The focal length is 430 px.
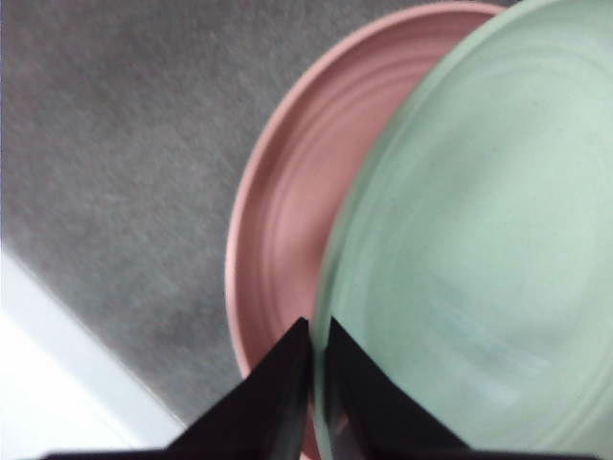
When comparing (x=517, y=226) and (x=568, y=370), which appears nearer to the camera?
(x=517, y=226)

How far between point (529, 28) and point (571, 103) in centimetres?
3.1

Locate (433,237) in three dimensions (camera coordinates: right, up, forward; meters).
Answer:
(0.037, -0.003, 0.133)

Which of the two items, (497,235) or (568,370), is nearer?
(497,235)

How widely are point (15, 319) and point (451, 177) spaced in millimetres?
169

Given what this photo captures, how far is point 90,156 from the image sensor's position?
0.170 m

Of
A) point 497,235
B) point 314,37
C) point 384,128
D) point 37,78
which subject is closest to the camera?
point 384,128

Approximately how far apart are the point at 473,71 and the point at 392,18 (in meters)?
0.062

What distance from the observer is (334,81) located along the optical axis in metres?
0.172

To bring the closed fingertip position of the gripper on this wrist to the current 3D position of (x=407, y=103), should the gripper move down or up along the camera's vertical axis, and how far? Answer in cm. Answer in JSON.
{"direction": "up", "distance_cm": 6.3}

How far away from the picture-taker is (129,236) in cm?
17.5

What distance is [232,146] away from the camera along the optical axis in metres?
0.181

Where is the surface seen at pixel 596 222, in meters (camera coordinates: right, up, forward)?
(0.102, 0.002, 0.158)

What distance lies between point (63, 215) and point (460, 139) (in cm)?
14.8

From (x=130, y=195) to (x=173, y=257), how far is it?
1.18 inches

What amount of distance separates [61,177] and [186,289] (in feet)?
0.212

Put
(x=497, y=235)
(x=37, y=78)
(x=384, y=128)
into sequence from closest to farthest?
(x=384, y=128) → (x=497, y=235) → (x=37, y=78)

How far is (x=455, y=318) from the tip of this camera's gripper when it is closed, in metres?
0.051

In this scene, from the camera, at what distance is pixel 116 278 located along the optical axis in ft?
0.574

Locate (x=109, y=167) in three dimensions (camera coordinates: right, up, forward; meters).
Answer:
(-0.081, 0.024, 0.171)

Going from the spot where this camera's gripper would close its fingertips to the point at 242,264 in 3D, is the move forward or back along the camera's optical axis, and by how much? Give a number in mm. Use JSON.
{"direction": "forward", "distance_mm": 47}

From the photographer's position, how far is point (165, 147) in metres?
0.175

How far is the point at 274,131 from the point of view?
0.163 metres

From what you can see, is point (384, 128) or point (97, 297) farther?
point (97, 297)

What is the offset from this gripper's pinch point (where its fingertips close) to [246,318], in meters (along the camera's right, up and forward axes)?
(-0.028, -0.006, 0.049)

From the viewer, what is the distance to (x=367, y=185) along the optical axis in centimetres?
11.5

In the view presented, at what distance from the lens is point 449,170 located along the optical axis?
130 millimetres
